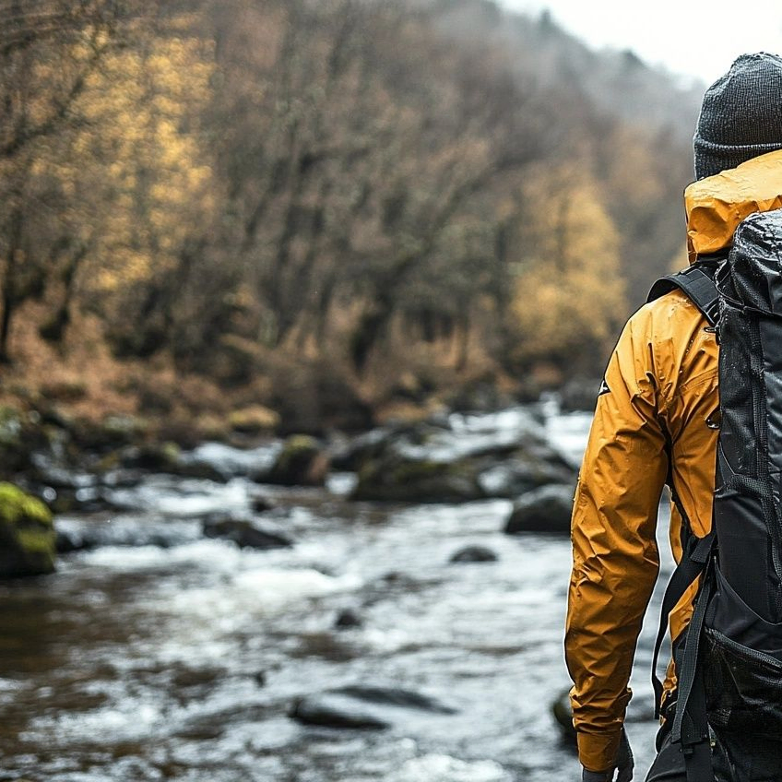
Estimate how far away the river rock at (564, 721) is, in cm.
744.9
